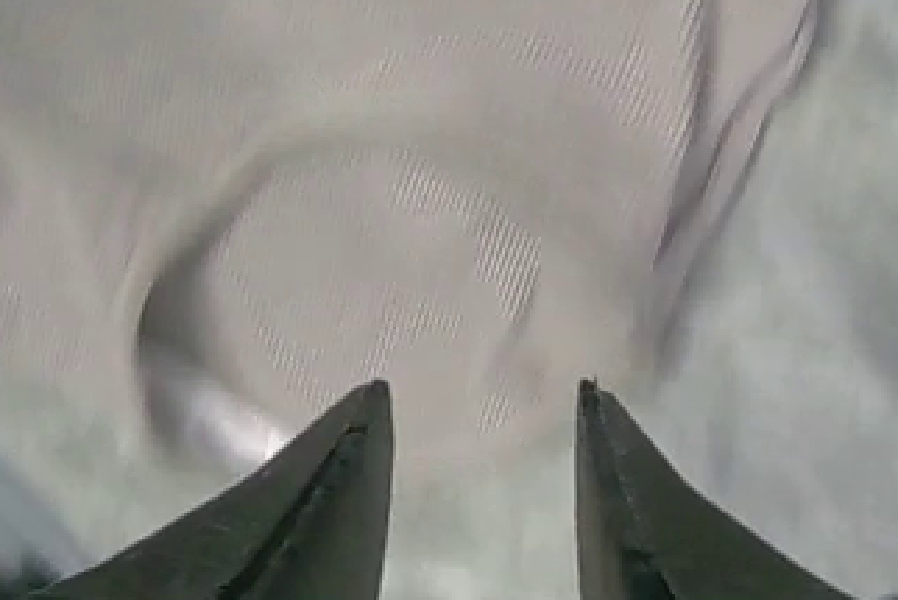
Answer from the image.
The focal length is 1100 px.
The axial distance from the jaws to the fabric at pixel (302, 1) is 0.110 metres.
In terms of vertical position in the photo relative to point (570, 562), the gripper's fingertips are further up.
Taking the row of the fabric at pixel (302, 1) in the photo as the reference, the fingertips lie below it.
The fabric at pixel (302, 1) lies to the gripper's left.
